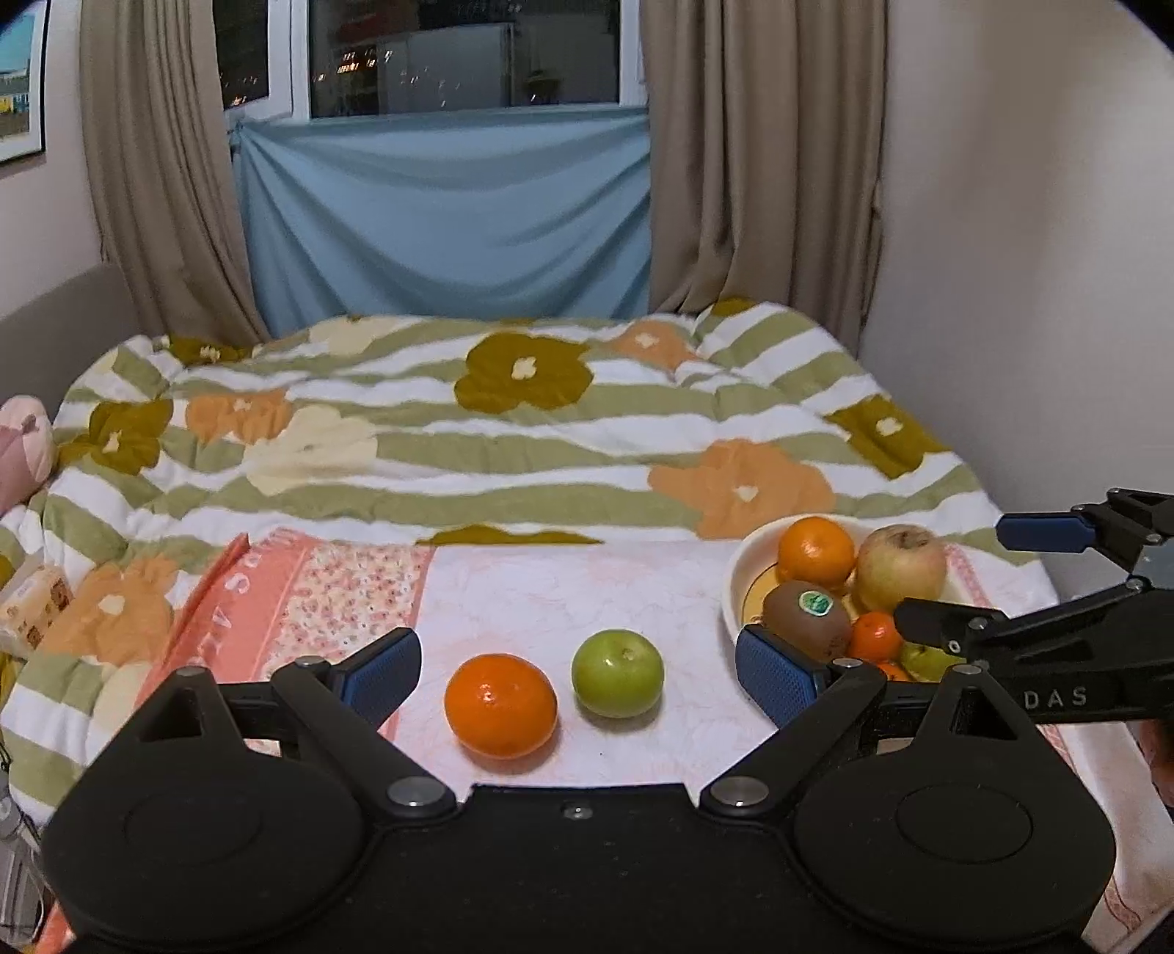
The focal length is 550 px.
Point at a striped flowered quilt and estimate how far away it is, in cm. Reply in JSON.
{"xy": [723, 422], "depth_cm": 89.0}
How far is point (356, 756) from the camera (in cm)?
6.8
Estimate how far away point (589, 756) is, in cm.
29.1
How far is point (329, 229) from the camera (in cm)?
127.1
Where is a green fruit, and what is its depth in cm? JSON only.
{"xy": [927, 664], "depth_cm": 29.0}
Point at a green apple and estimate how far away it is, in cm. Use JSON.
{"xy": [617, 671], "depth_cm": 28.9}
